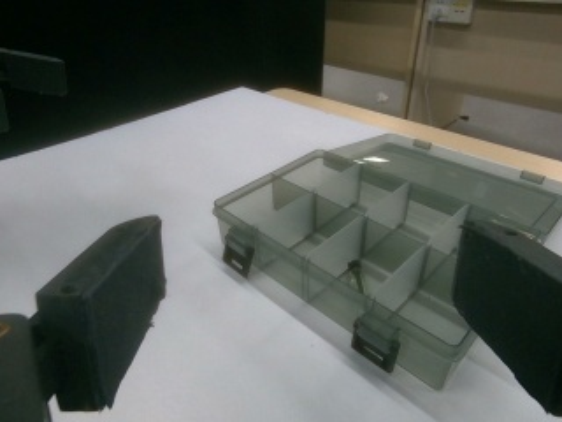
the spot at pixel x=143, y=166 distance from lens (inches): 17.3
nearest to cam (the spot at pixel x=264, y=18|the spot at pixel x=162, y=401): spot at pixel x=162, y=401
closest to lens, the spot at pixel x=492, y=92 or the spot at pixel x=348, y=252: spot at pixel x=348, y=252
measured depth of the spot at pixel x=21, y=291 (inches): 11.1
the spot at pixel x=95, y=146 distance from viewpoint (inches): 19.1
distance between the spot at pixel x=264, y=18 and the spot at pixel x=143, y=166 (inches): 29.2
